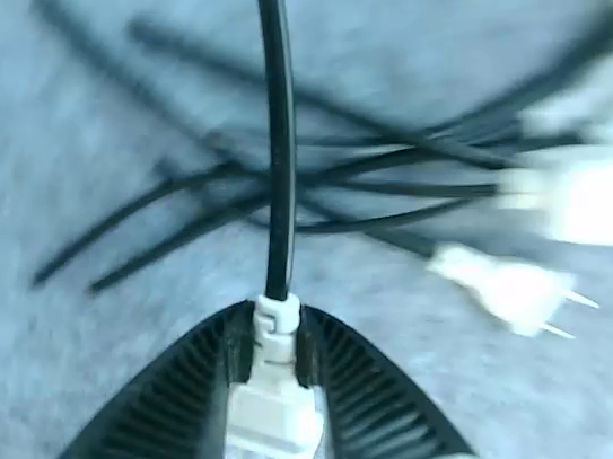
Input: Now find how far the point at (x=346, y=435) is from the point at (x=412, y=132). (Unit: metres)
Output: 0.089 m
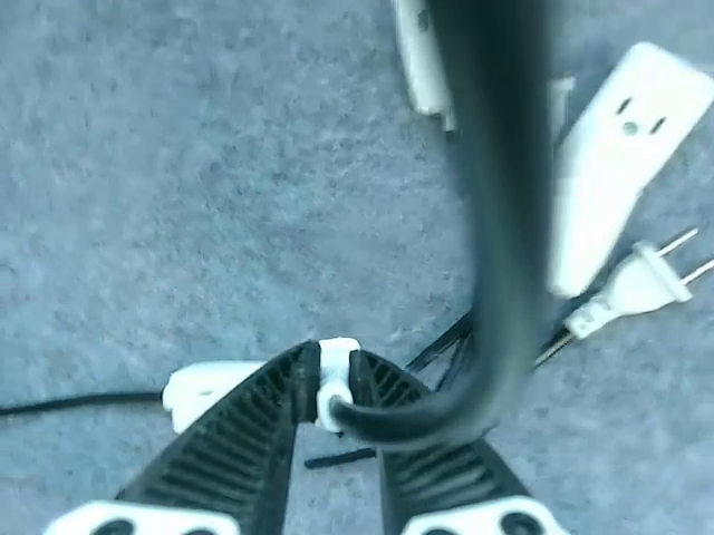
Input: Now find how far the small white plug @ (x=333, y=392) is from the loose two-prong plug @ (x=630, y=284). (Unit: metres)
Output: 0.114 m
